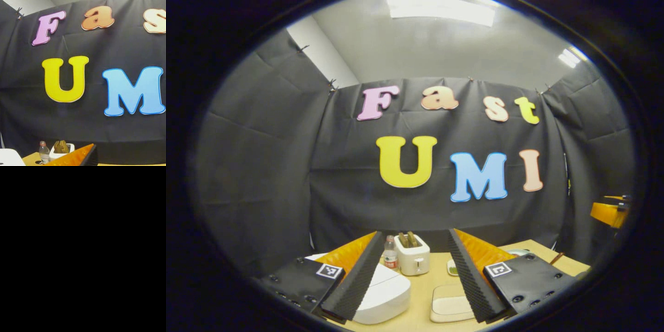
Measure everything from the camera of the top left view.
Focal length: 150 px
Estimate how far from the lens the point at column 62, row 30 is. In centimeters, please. about 108.8 centimeters
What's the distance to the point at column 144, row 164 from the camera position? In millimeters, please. about 694 millimeters
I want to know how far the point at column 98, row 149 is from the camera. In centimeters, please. about 81.6 centimeters
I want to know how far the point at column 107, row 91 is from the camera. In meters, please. about 0.866 meters
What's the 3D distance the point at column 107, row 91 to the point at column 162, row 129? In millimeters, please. about 416 millimeters
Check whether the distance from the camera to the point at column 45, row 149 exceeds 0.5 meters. yes
